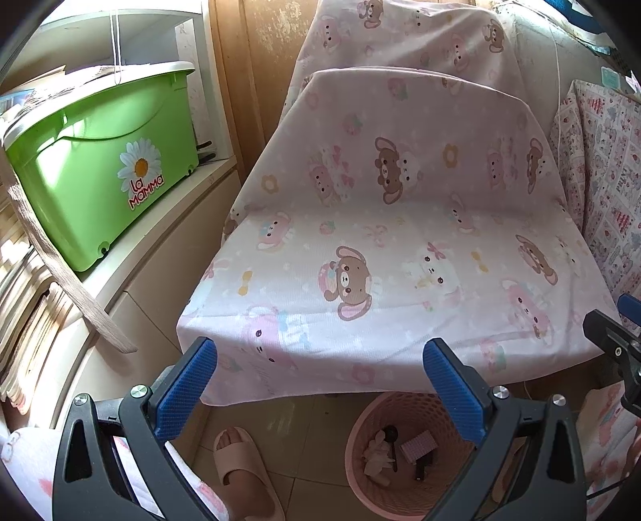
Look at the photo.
**Now find how far the spot at x=347, y=202 is from the spot at x=509, y=137. Report lengths in millimetres. Digits only.**
274

**Camera distance of the spot at x=401, y=98 in millimetres? Digits only.**
251

**From where the camera stands, is the spot at x=206, y=132 or the spot at x=461, y=393 closer?**
spot at x=461, y=393

**Report the depth value at the spot at x=133, y=176. Report lengths in millimetres. Digits only.**
315

**What's the depth of the spot at x=509, y=137 in this frame in millimetres? Digits only.**
235

**Which is at a greater distance from the camera, the spot at x=347, y=202 or the spot at x=519, y=291?**
spot at x=347, y=202

**Let me check the distance from the spot at x=401, y=98 to the spot at x=461, y=393. Report lengths in millimetres. Digits only.**
325

